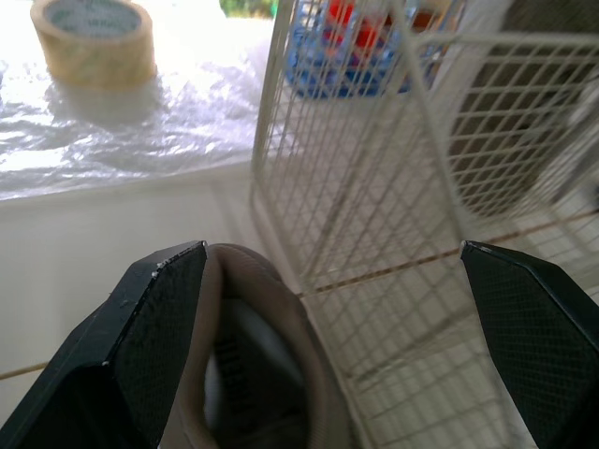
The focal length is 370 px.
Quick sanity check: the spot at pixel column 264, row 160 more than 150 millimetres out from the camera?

yes

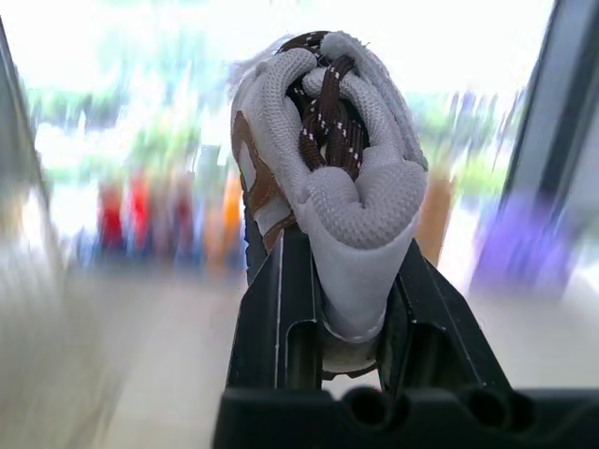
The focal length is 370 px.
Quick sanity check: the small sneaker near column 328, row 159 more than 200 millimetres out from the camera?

no

